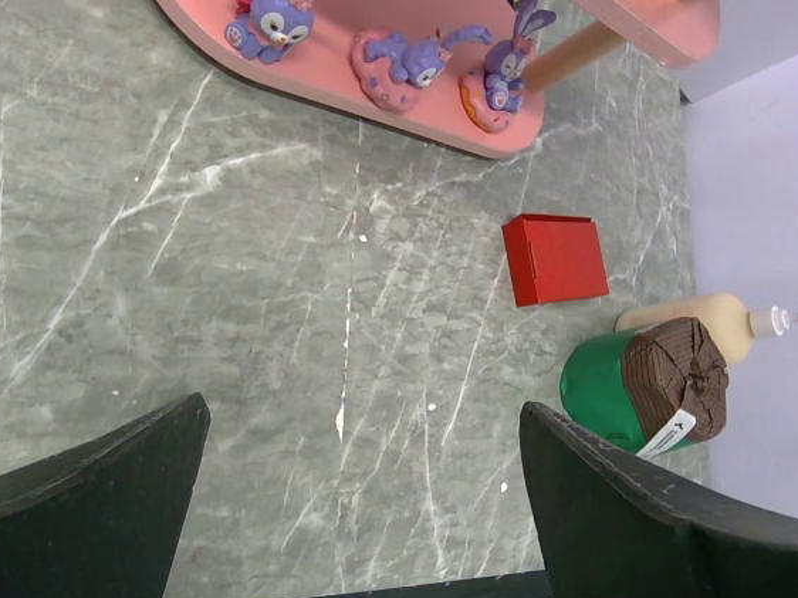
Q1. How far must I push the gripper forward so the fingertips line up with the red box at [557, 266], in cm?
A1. 32.1

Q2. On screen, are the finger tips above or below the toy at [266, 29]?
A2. below

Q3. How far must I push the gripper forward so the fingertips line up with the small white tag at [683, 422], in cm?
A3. 16.8

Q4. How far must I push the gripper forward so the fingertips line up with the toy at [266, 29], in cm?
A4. 26.5

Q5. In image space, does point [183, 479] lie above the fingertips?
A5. no

